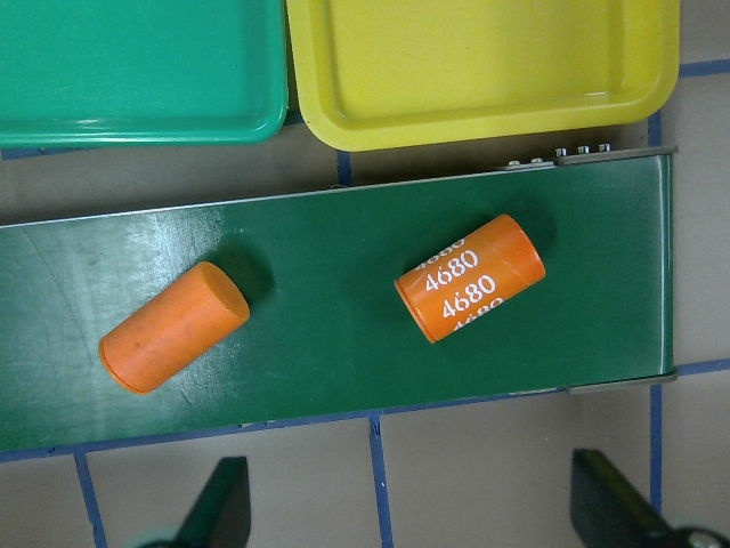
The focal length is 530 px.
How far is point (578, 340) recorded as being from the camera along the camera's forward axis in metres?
0.36

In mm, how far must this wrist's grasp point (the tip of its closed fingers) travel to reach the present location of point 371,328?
197

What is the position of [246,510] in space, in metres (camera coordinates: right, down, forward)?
(-0.033, 0.064, 0.144)

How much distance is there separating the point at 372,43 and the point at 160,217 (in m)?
0.19

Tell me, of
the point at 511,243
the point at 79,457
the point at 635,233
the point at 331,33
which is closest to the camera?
the point at 511,243

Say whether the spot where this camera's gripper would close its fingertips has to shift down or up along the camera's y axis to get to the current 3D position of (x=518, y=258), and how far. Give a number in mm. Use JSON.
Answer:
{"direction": "up", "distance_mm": 67}

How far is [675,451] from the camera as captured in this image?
0.46 m

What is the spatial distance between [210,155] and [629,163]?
0.950 ft

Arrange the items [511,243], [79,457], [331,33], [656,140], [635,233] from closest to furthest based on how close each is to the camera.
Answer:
[511,243], [635,233], [331,33], [656,140], [79,457]

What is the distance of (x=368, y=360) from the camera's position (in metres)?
0.36

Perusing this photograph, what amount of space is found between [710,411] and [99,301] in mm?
492

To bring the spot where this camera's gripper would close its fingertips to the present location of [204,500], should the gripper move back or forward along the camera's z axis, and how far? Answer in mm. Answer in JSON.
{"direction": "back", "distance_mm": 40}

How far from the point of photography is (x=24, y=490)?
1.455ft

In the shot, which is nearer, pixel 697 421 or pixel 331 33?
pixel 331 33

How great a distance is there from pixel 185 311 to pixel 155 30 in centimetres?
20.4

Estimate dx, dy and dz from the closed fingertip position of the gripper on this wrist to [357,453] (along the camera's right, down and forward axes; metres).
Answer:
(-0.020, 0.094, 0.288)

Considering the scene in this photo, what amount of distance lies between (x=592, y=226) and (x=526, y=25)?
0.15m

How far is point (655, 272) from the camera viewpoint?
354 millimetres

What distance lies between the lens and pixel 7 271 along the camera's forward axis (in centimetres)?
33.9

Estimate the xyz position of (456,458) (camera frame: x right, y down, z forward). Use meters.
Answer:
(0.076, 0.157, 0.453)

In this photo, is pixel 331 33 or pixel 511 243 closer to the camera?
pixel 511 243

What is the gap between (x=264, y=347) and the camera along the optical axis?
0.36 m

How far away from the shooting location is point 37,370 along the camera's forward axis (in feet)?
1.16

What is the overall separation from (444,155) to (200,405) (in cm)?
25.2

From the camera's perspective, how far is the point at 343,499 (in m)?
0.46

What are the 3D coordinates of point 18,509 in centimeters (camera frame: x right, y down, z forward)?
(-29.6, 20.0, 44.7)

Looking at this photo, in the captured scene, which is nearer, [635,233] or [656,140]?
[635,233]
